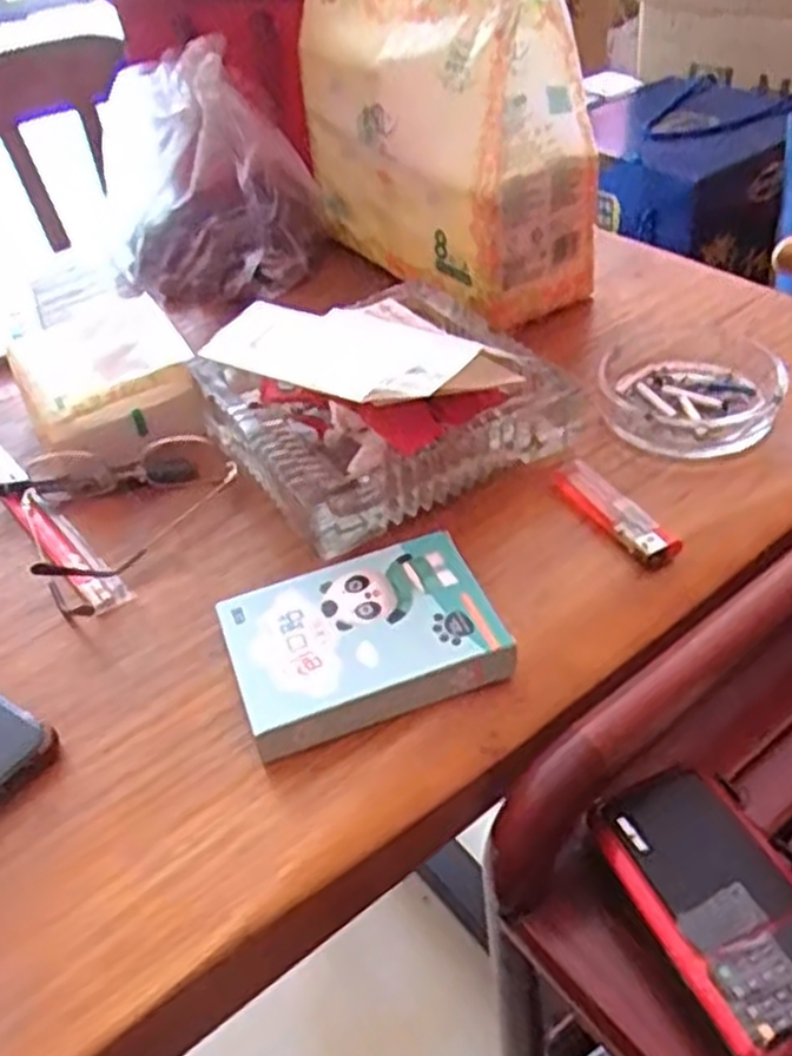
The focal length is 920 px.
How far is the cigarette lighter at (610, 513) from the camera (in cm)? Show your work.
Endpoints: (559, 470), (671, 560)
Real size ≈ 7.6 cm
Size in pixels = √((671 − 559)² + (560 − 470)²) = 144 px
Depth = focal length × real size ÷ size in pixels = 920 × 7.6 ÷ 144 = 48.6 cm
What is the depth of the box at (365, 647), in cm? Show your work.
Endpoints: (237, 689), (492, 604)
Real size ≈ 12.7 cm
Size in pixels = √((492 − 237)² + (689 − 604)²) = 269 px
Depth = focal length × real size ÷ size in pixels = 920 × 12.7 ÷ 269 = 43.4 cm
